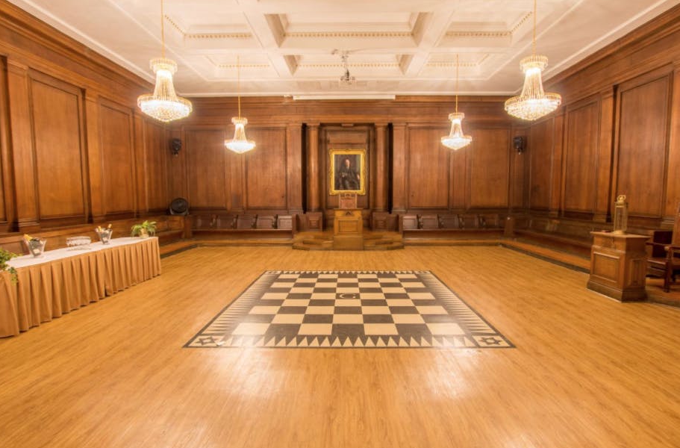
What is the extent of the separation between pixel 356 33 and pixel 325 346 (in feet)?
18.7

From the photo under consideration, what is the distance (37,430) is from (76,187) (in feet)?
19.4

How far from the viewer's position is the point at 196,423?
226cm

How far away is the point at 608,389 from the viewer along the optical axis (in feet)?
8.62

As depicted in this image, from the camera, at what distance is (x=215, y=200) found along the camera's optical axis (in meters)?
11.0

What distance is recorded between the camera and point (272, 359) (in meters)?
3.16

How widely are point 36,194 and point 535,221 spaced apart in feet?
36.0

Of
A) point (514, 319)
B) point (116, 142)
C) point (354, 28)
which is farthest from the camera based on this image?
point (116, 142)

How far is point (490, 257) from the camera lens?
319 inches

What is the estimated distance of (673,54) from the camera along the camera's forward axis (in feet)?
18.7

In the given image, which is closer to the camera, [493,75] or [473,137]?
[493,75]

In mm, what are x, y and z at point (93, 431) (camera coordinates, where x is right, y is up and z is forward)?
(-1476, -1247, 2187)

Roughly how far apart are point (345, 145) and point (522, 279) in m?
6.83

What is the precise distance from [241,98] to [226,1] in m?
5.50

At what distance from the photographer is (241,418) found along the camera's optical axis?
7.59ft

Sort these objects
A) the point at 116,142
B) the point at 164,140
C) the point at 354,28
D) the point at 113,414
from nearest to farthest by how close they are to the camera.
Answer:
the point at 113,414 < the point at 354,28 < the point at 116,142 < the point at 164,140

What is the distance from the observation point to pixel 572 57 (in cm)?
751

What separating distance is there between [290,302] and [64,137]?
525 centimetres

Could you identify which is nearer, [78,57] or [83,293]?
[83,293]

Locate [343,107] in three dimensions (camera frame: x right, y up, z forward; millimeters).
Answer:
(111, 3401, 10724)

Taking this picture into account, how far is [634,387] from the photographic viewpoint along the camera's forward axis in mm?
2651

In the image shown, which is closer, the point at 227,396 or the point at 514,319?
the point at 227,396

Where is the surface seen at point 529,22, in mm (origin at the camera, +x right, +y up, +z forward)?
(3205, 3409, 6225)
